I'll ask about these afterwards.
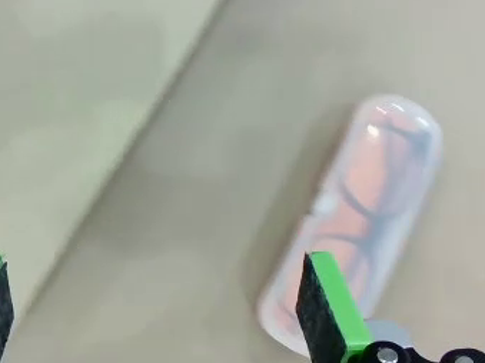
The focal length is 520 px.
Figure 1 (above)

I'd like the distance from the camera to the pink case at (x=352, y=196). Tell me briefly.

12.2 inches from the camera.

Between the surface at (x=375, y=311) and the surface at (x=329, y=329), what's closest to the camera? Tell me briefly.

Looks like the surface at (x=329, y=329).

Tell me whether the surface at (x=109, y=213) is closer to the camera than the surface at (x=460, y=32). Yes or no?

Yes.

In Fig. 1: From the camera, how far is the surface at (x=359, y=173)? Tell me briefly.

About 12.3 inches from the camera.

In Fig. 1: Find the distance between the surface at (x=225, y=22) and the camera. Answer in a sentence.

I'd say 11.1 inches.

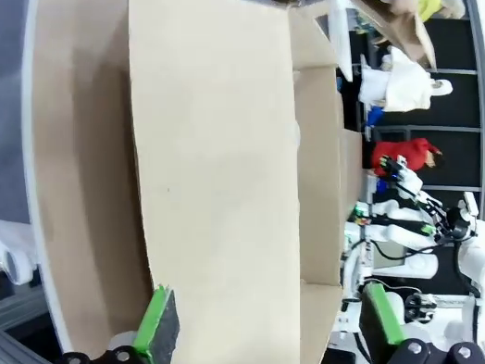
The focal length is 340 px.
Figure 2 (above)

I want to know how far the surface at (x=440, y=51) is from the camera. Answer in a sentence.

I'd estimate 158.0 inches.

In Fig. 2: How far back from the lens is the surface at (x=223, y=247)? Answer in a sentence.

It's 8.5 inches away.

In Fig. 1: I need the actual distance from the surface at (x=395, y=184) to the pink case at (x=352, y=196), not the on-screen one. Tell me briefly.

Close to 1.3 inches.

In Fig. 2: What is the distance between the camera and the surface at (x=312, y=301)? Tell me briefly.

23.2 inches.

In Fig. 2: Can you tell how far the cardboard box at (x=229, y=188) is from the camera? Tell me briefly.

8.5 inches or so.

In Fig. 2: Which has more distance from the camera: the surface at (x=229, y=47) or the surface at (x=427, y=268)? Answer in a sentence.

I'd go with the surface at (x=427, y=268).

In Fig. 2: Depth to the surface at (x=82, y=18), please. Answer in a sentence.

It's roughly 7.2 inches from the lens.

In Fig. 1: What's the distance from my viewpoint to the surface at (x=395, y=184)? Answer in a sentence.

I'd estimate 12.7 inches.

